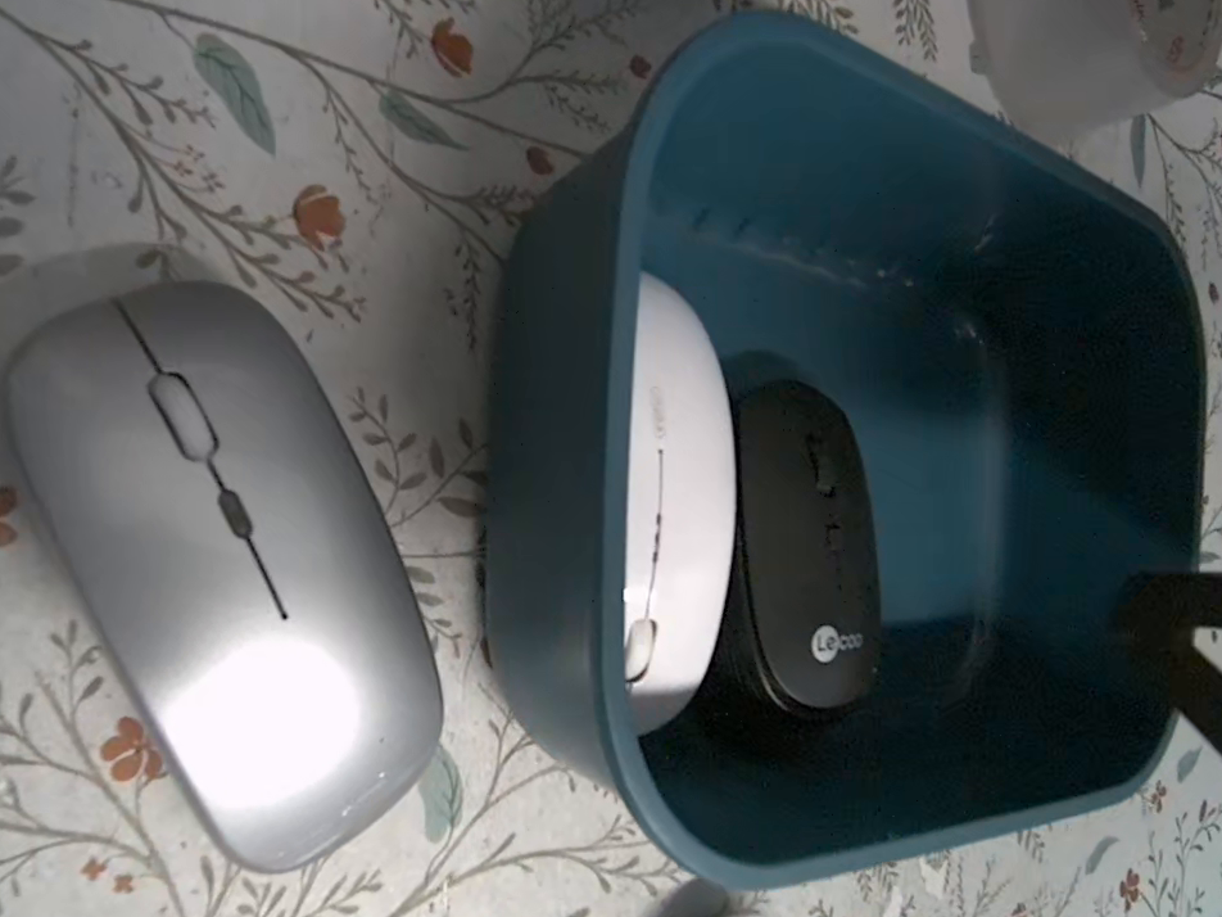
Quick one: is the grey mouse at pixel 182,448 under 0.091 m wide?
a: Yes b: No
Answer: a
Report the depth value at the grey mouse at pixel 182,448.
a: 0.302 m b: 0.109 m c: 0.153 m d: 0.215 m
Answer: c
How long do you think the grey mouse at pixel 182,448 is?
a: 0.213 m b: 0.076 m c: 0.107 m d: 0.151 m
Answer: c
